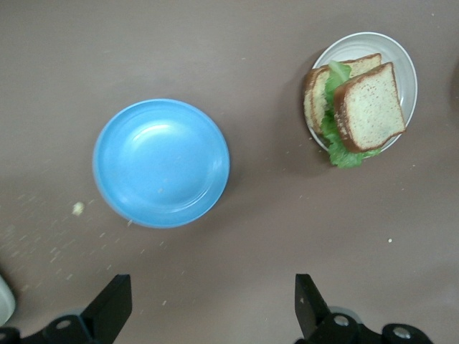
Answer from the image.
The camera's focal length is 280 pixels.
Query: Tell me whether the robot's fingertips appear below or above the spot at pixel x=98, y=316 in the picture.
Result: above
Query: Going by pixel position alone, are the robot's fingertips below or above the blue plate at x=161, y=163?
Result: below
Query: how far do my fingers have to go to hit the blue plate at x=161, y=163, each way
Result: left 0.100 metres / up 0.056 metres / forward 0.277 metres
